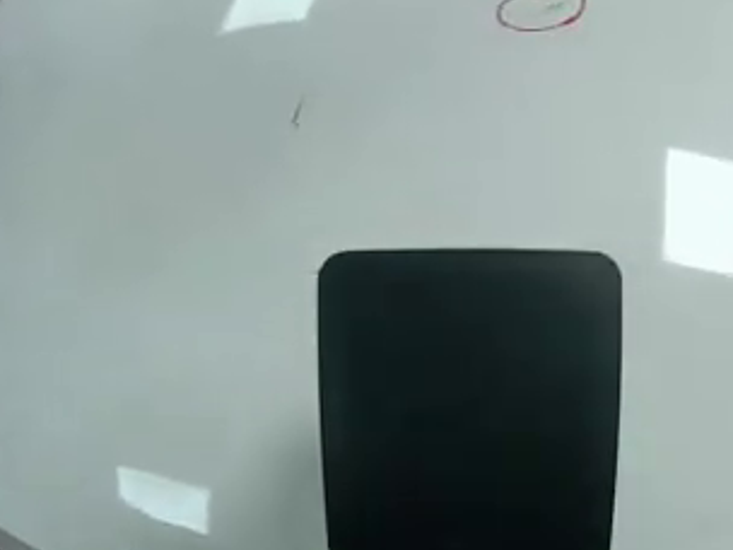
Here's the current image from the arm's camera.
### State how much farther from the camera the surface at column 481, row 34 is than the surface at column 401, row 334. Measure in cm.
13.3 cm

### Which is farther out, the surface at column 432, row 423 or the surface at column 266, row 493?
the surface at column 266, row 493

### Would you say the surface at column 100, row 498 or the surface at column 608, row 288 is farther from the camera?
the surface at column 100, row 498

### Can you tell how far the surface at column 107, row 141 is from the camera, in cm?
25.4 cm

### Report the point-to-point distance between the surface at column 481, row 34 and the surface at column 266, row 493. Measure in cm.
21.8 cm

